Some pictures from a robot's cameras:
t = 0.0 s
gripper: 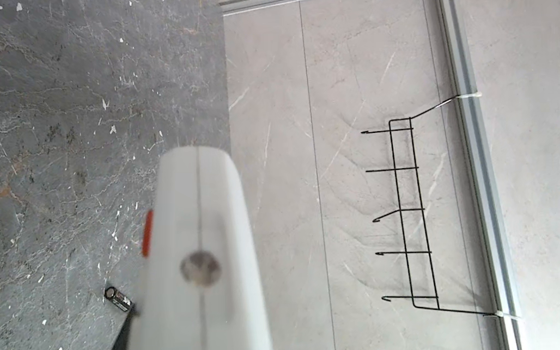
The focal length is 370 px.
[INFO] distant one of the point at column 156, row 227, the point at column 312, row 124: The point at column 312, row 124.
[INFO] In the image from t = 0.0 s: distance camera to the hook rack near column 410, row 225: 83.2 cm.
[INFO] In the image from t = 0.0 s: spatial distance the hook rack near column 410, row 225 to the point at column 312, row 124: 26.7 cm.
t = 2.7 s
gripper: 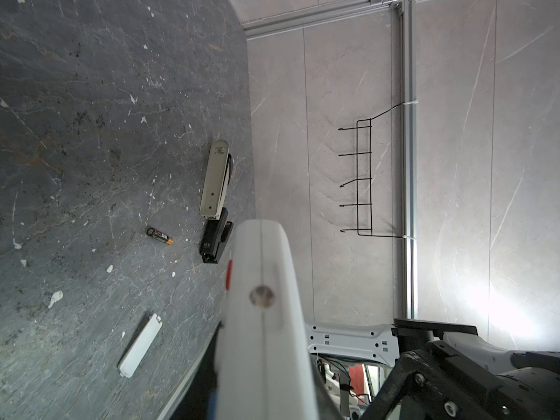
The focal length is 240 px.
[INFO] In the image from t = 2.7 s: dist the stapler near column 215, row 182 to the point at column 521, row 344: 96.9 cm.
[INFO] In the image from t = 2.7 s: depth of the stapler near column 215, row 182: 43.5 cm.
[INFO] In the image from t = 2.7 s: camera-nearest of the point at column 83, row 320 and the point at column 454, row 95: The point at column 83, row 320.
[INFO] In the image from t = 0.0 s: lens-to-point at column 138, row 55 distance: 37.1 cm.
